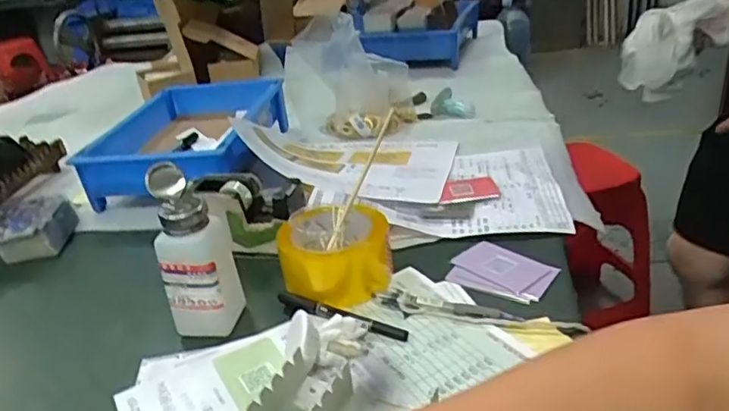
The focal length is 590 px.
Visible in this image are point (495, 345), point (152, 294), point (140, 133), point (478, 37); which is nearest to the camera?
point (495, 345)

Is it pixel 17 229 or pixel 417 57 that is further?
pixel 417 57

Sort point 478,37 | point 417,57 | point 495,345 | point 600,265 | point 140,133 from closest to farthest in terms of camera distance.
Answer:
point 495,345 → point 140,133 → point 417,57 → point 478,37 → point 600,265

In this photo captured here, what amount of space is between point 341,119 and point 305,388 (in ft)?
1.747

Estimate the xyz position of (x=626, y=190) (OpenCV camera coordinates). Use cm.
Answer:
(55.3, -3.1, 125.6)

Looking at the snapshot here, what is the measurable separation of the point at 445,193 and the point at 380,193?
3.09 inches

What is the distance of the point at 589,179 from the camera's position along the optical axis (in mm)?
1217

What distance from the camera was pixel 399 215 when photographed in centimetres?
67.8

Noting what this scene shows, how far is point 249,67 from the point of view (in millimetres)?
1152

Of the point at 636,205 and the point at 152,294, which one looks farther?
the point at 636,205

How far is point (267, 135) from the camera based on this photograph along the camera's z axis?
830 millimetres

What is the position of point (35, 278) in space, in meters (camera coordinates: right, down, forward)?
(-0.374, 0.083, 0.676)

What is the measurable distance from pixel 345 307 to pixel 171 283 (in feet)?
0.519

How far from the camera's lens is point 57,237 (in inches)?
28.21

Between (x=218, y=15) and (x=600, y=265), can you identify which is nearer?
(x=218, y=15)

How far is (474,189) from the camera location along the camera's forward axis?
2.303 feet

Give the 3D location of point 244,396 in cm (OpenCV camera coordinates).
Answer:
(-9.5, 15.2, 47.2)

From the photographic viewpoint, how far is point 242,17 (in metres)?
1.237

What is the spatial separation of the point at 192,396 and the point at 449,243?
297mm

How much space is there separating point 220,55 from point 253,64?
0.063m

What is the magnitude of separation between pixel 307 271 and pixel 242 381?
116 millimetres

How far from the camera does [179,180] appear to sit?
0.517 m

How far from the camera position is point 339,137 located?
2.931ft
